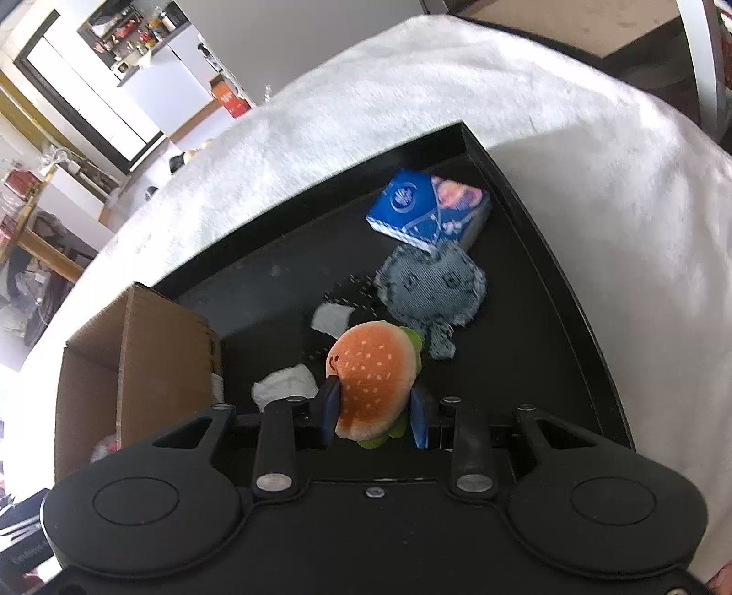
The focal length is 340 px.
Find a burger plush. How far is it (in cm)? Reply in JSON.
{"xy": [374, 358], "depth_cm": 13.2}
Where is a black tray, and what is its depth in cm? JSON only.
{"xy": [530, 346], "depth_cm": 16.3}
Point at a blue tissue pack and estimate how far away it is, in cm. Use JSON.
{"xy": [420, 209], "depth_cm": 20.3}
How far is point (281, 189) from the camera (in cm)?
32.9
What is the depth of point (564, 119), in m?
0.217
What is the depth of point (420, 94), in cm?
31.1
